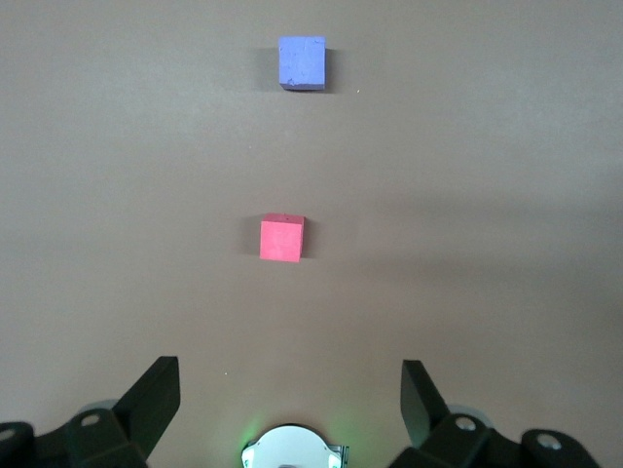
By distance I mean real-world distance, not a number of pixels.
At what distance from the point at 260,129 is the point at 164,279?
0.301 metres

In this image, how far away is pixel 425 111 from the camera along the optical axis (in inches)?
22.28

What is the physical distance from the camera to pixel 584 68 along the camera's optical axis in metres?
0.545

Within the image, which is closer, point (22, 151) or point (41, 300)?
point (22, 151)

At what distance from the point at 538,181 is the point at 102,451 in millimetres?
655

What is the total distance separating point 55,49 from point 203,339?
1.677 ft

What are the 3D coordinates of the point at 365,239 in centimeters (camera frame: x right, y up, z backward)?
(8.3, -0.2, -61.8)

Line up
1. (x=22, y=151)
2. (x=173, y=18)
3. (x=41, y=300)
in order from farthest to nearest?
(x=41, y=300) > (x=22, y=151) > (x=173, y=18)

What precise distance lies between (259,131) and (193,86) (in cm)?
11.8

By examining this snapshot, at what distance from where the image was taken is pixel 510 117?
564 mm

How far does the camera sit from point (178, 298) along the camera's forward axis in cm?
65.3

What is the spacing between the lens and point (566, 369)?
66.6 centimetres

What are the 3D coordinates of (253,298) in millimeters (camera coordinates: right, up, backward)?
(-105, -104, -649)

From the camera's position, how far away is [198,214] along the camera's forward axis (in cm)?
61.5

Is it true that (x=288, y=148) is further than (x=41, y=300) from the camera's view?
No

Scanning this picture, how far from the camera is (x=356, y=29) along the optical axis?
21.28 inches

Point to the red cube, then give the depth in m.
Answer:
(281, 238), 0.560 m

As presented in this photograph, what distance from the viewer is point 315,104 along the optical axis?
1.864 feet
